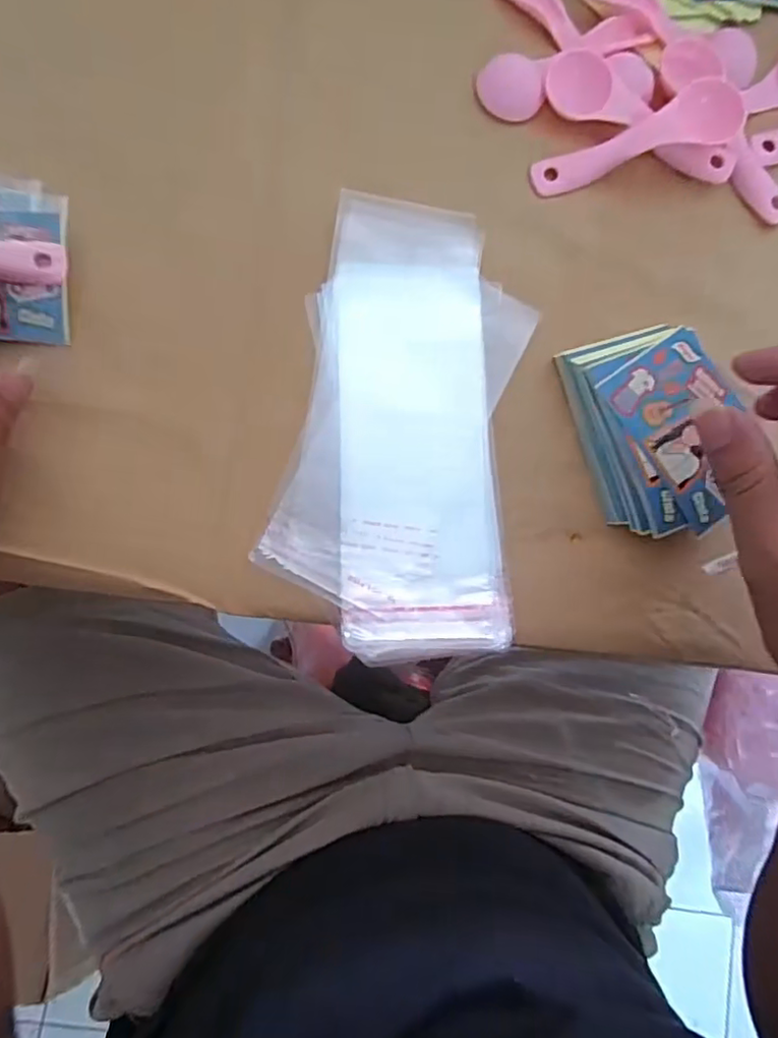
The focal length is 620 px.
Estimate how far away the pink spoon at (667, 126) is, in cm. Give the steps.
Edges: (534, 164), (736, 139)
Actual size across the view ~ 10.9 cm
Apparent size = sqrt((736 - 534)**2 + (164 - 139)**2) = 204 px
Depth = focal length * actual size / apparent size = 620 * 10.9 / 204 = 33.1 cm
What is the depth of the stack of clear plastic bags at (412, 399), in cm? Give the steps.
Edges: (412, 203), (376, 666)
Actual size across the view ~ 22.7 cm
Apparent size = sqrt((412 - 376)**2 + (666 - 203)**2) = 464 px
Depth = focal length * actual size / apparent size = 620 * 22.7 / 464 = 30.3 cm
